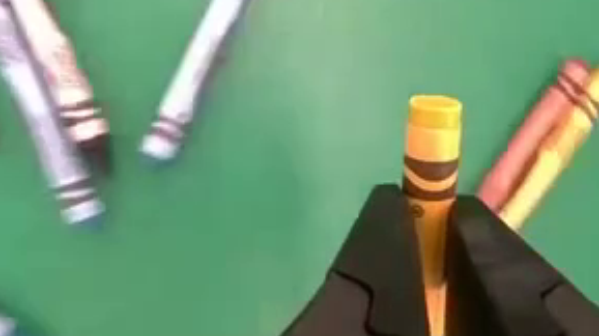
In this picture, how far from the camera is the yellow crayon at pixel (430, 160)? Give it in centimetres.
Its depth is about 9.5 centimetres.
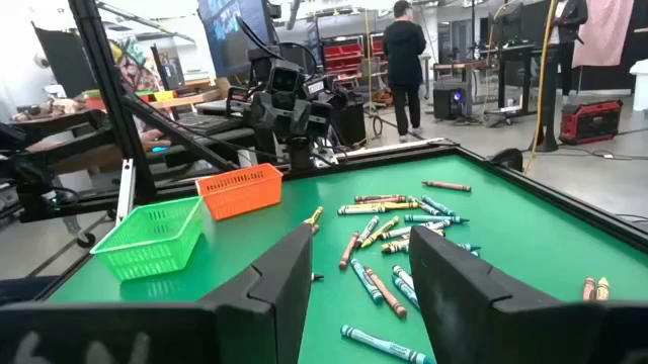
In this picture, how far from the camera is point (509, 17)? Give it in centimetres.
Its depth is about 338.3 centimetres.
